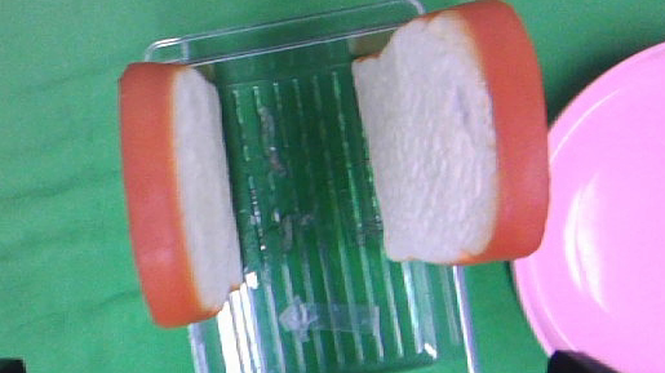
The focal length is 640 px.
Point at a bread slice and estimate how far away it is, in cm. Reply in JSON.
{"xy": [451, 96], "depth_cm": 23.7}
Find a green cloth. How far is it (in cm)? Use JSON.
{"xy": [3, 257], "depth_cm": 35.0}
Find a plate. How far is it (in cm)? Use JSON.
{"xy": [608, 287], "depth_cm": 35.5}
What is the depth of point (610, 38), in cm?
35.2
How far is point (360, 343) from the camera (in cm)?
35.7
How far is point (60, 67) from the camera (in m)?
0.346
